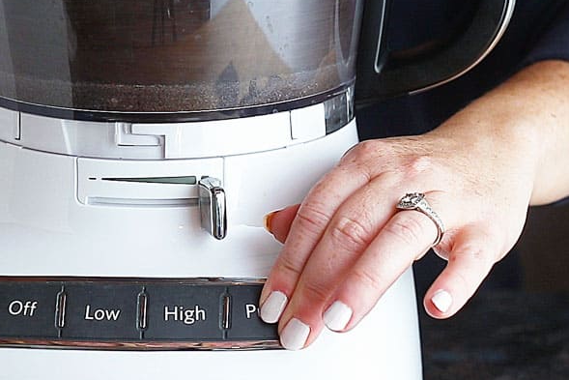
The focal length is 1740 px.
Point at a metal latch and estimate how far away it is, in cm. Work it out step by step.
Position in the image: (213, 206)
Edge pixels: (207, 177), (218, 240)
Size in pixels = √((218 − 207)² + (240 − 177)²) = 64 px
Real size ≈ 2.8 cm
Distance from the camera = focal length × real size ÷ size in pixels = 1740 × 2.8 ÷ 64 = 76.1 cm
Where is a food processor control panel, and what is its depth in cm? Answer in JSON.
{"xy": [121, 313], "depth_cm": 77.9}
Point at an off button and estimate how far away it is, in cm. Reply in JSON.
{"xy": [19, 309], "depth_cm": 78.7}
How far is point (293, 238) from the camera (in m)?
0.778
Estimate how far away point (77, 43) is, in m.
0.798
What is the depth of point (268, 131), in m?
0.800
